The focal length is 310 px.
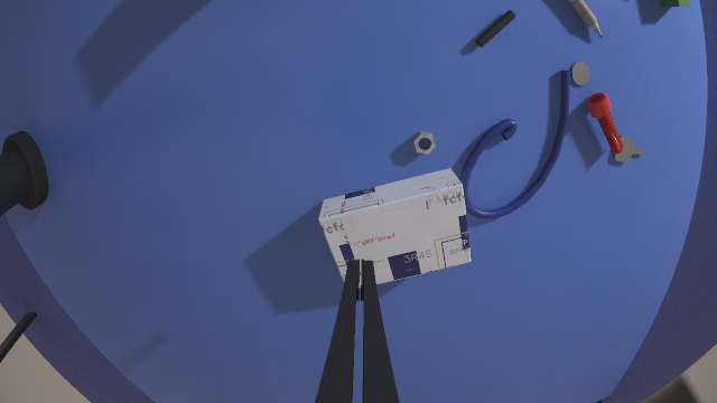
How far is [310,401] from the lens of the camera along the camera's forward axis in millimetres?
346

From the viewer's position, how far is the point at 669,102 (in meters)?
0.17

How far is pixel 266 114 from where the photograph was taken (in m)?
0.19

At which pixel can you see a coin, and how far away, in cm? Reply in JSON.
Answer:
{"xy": [579, 73], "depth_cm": 16.5}

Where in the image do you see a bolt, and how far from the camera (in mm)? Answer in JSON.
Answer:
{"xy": [605, 120], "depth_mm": 168}

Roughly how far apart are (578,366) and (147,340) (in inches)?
24.45

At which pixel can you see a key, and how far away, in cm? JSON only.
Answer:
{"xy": [627, 150], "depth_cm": 18.6}

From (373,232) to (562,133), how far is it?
153 millimetres

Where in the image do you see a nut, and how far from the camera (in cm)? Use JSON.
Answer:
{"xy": [428, 147], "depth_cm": 19.2}

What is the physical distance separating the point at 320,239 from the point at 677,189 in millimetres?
381

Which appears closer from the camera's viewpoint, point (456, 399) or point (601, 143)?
point (601, 143)

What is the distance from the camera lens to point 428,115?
0.19 metres

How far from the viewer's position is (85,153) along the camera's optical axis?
196 millimetres

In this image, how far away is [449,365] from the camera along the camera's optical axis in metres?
0.30

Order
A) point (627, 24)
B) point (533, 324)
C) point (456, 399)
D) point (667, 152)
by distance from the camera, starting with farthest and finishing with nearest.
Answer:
1. point (456, 399)
2. point (533, 324)
3. point (667, 152)
4. point (627, 24)

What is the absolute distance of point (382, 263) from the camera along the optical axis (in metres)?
0.20

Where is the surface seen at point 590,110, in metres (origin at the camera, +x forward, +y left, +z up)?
(0.169, -0.167, 0.066)

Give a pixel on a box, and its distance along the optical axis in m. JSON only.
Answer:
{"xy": [400, 226], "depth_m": 0.188}

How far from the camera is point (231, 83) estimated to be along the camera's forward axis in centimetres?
17.7

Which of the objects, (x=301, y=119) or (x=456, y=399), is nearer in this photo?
(x=301, y=119)

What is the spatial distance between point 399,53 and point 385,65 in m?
0.01

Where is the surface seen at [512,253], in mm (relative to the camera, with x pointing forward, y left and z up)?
(234, -131, -44)
